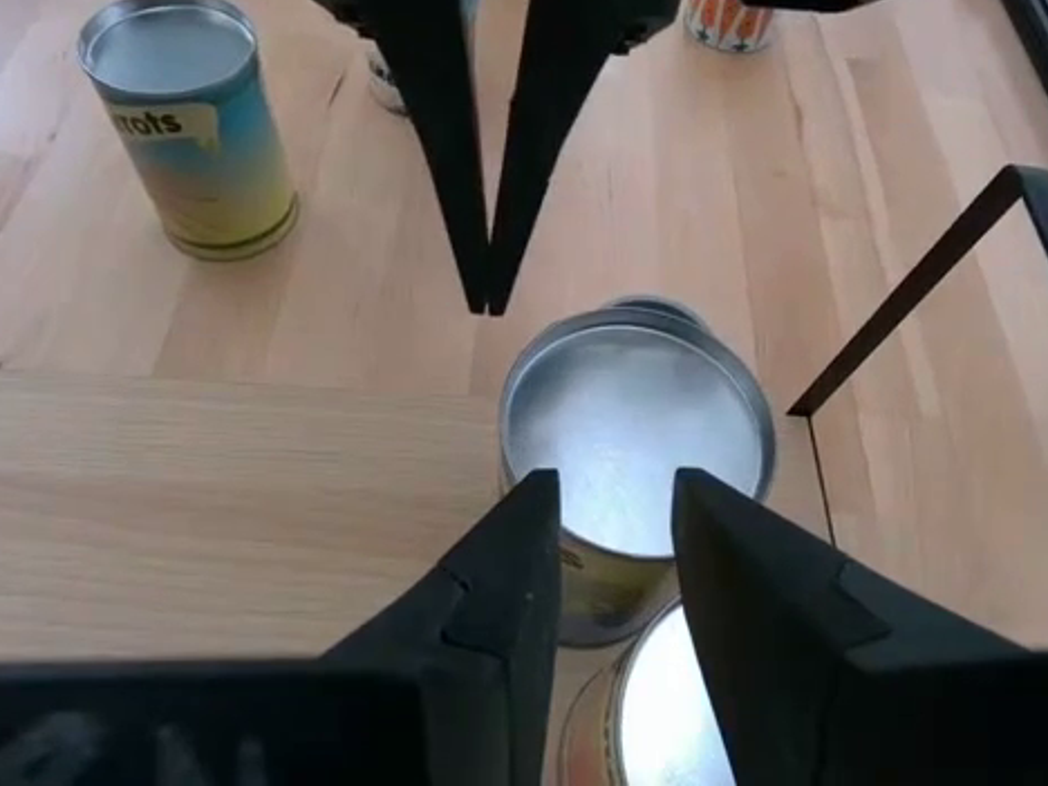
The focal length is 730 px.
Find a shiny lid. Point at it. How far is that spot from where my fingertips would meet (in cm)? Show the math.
Where the fingertips would meet: at (624, 503), depth ≈ 10.9 cm
Shiny lid: at (166, 43), depth ≈ 29.5 cm
Forward = object depth - fingertip depth = 29.5 - 10.9 = 18.6 cm
Right of the fingertips ≈ -16.9 cm
Down from the fingertips ≈ -15.6 cm
Distance = √(forward² + right² + down²) = √(18.6² + (-16.9)² + (-15.6)²) = 29.6 cm
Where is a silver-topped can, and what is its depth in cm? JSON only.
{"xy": [639, 728], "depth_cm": 13.7}
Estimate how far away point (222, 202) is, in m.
0.33
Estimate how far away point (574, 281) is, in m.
0.37
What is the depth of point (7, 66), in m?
0.41
